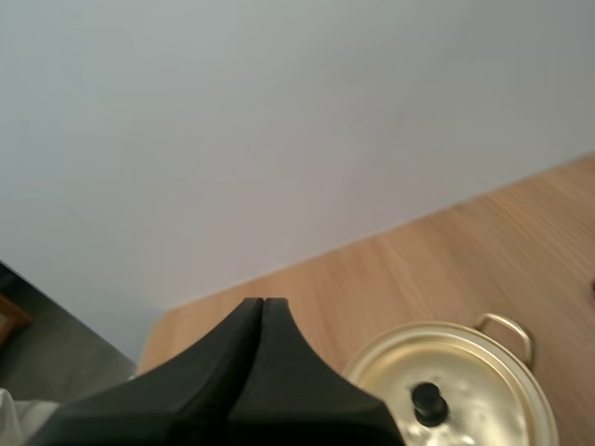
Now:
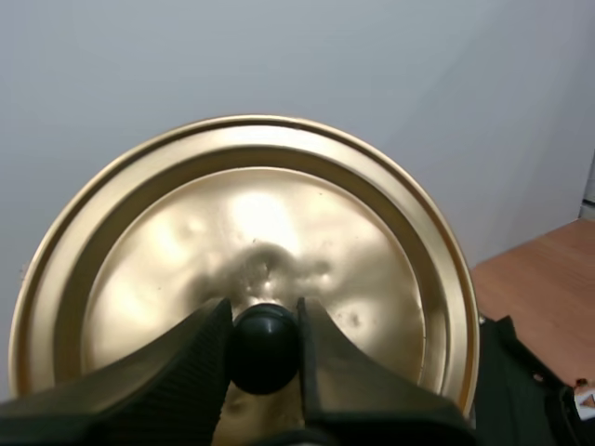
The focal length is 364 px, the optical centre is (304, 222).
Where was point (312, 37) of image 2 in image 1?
out of view
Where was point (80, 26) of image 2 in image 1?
out of view
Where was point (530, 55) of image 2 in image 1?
out of view
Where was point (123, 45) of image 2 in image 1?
out of view
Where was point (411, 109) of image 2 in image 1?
out of view
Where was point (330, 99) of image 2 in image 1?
out of view
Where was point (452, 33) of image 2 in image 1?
out of view
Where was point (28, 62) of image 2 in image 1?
out of view
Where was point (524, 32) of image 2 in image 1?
out of view
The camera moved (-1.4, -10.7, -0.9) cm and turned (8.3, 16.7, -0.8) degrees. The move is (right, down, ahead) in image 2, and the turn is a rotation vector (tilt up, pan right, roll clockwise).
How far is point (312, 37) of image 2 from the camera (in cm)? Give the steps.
In image 1: out of view, so can't triangulate
Depth ≈ 38.2 cm
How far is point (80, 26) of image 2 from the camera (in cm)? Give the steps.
In image 1: out of view, so can't triangulate
Depth ≈ 30.5 cm
